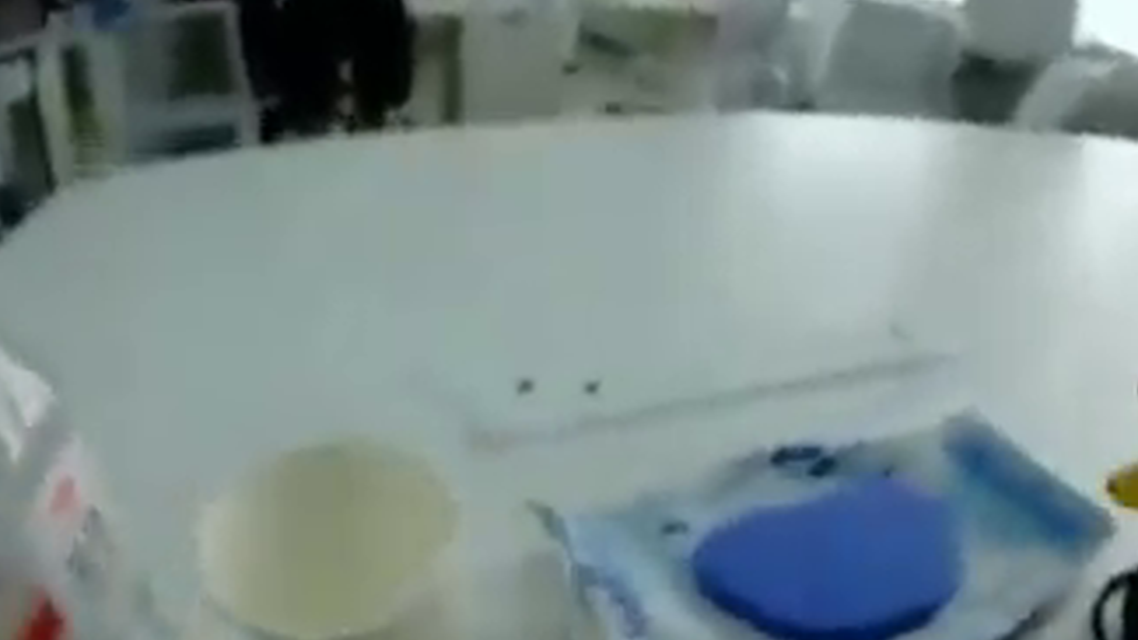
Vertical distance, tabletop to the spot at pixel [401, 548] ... 7 centimeters.
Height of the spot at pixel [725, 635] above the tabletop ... 0 centimeters.
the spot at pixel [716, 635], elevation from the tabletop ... 0 centimeters.
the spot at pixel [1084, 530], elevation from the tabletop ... 2 centimeters.
